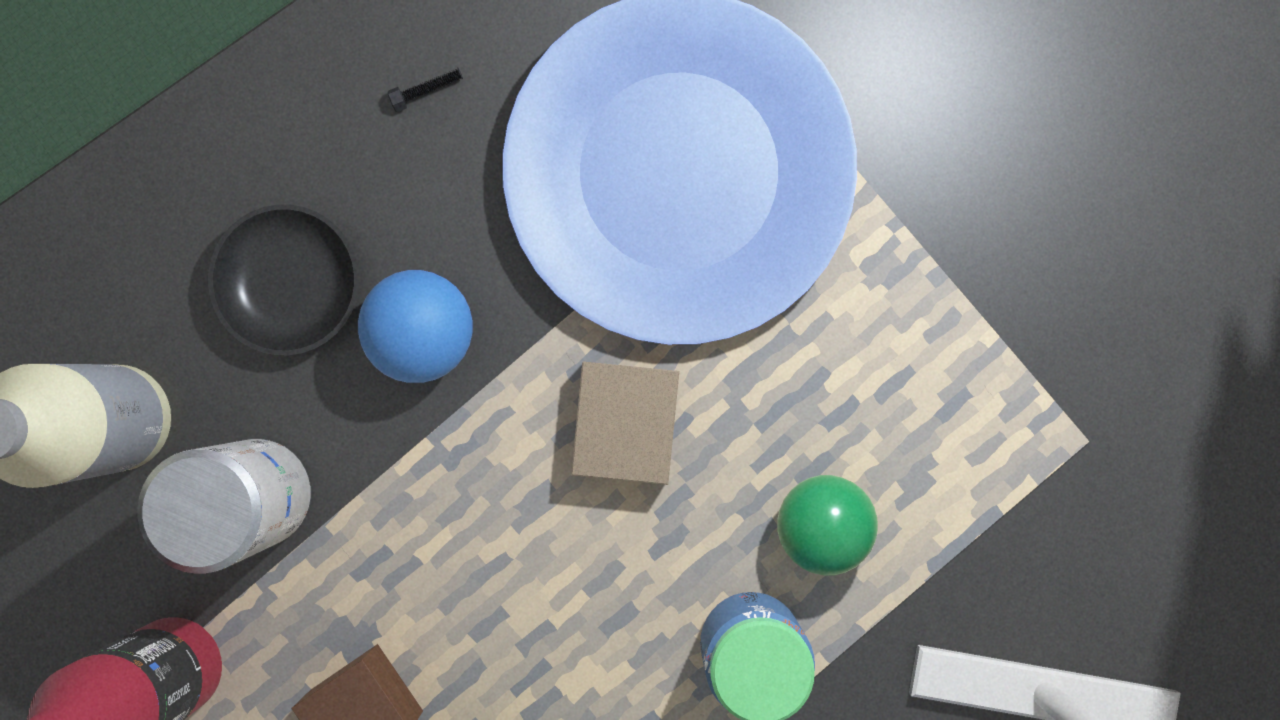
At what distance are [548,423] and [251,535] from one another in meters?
0.198

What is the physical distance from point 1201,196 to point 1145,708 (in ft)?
1.028

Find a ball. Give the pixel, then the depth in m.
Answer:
(827, 525), 0.824 m

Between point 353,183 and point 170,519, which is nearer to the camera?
point 170,519

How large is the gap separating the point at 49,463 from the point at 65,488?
14.9 centimetres

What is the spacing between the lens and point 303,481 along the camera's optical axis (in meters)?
0.866

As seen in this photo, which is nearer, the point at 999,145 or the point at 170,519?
the point at 170,519

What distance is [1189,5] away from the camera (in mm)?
886

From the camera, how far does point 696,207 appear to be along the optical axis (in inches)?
34.63

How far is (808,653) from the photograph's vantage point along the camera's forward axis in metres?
0.788

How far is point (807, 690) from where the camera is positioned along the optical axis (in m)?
0.787

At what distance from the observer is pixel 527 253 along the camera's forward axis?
86.1cm

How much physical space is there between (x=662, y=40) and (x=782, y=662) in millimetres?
374

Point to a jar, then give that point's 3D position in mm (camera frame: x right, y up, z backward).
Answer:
(757,657), at (64, -162, -787)

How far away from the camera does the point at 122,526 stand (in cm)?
88.5

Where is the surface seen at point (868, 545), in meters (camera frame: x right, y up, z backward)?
(0.132, -0.107, -0.835)

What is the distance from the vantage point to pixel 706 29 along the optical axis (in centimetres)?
87.0

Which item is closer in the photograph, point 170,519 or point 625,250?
point 170,519

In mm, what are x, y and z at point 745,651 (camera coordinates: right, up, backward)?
(57, -159, -787)
